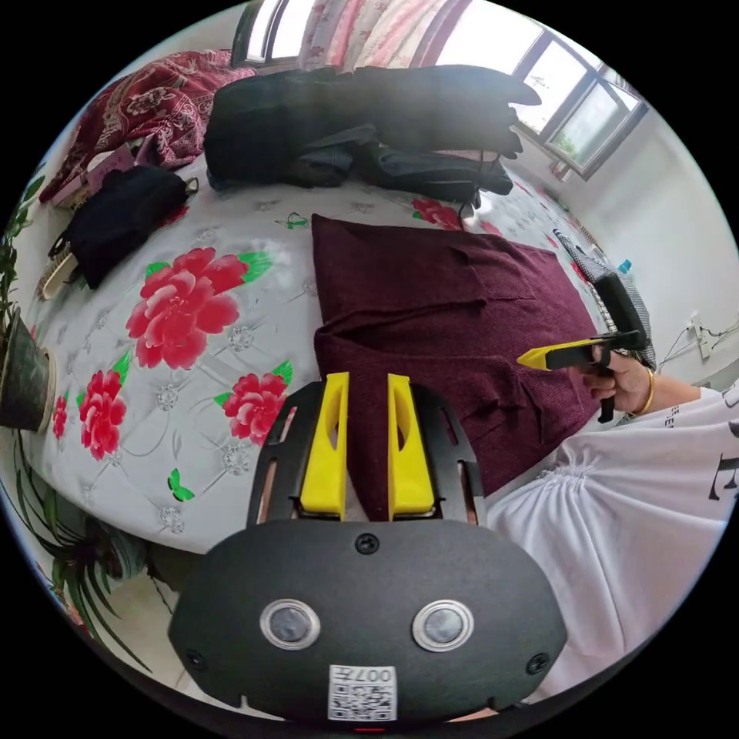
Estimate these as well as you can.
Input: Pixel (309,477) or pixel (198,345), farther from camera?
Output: pixel (198,345)
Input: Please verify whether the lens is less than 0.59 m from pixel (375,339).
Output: yes
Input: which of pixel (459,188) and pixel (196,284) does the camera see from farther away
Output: pixel (459,188)
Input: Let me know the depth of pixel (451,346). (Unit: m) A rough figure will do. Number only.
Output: 0.27
